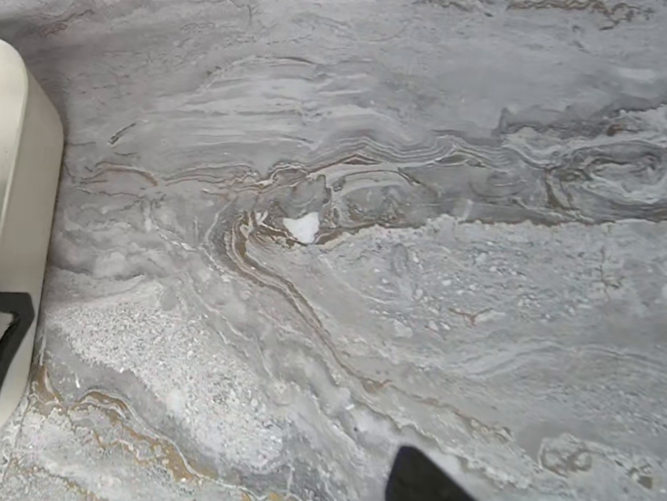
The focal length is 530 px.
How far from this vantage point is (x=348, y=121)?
36.2cm

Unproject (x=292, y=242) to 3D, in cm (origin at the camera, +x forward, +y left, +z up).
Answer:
(34.3, 2.6, 0.5)

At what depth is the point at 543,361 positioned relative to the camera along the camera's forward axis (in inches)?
13.00

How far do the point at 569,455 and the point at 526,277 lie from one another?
80mm

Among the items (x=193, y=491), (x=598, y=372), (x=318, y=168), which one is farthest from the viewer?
(x=318, y=168)

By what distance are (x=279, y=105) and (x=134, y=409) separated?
0.21 meters

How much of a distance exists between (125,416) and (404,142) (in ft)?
0.77

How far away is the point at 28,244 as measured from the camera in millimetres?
310

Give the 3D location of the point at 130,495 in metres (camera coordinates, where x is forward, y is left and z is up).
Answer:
(0.306, 0.117, -0.135)

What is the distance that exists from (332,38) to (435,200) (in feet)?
0.41

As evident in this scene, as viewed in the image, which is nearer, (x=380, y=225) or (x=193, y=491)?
(x=193, y=491)

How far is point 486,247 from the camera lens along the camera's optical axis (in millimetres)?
343

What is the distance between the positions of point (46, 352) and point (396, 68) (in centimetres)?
29.2

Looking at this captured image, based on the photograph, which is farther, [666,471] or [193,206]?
[193,206]

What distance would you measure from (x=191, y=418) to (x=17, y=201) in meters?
0.17

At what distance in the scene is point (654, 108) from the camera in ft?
1.19

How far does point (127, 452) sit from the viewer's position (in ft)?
1.02

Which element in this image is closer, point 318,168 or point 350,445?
point 350,445

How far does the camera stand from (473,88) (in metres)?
0.37

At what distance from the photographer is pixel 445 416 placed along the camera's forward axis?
0.32 meters

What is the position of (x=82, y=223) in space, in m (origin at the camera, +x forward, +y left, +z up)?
(0.343, 0.173, 0.015)

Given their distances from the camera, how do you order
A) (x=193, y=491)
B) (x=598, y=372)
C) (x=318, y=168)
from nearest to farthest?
(x=193, y=491) → (x=598, y=372) → (x=318, y=168)

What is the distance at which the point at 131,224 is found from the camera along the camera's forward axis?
344mm
